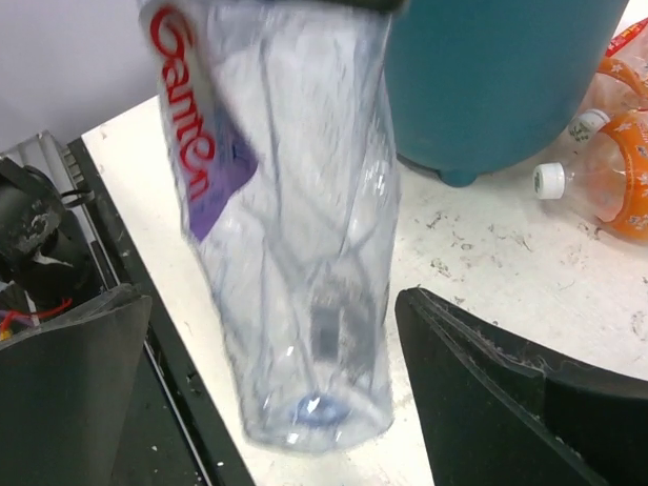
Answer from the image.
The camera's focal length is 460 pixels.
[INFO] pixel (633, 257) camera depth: 39.8 centimeters
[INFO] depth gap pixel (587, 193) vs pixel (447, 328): 28.3 centimeters
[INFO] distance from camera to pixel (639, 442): 5.6 centimeters
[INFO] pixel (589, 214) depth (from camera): 42.8 centimeters
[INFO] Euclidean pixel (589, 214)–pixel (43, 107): 66.8 centimeters
